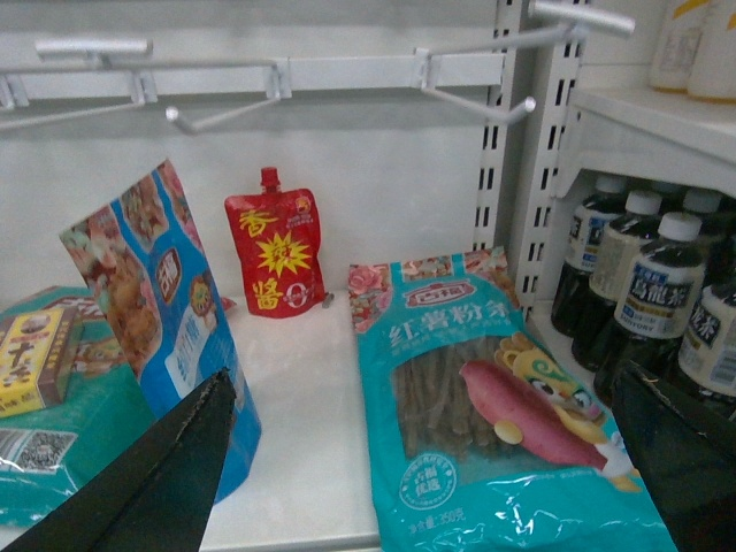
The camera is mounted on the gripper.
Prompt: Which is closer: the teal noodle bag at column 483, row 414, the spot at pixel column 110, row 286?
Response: spot at pixel column 110, row 286

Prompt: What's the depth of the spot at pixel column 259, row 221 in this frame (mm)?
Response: 502

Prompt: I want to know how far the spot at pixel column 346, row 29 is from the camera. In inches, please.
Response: 18.0

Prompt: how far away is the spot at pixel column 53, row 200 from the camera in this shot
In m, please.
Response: 0.521

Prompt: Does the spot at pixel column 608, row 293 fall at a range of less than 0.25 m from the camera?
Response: No

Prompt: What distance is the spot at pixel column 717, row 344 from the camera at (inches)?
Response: 14.0

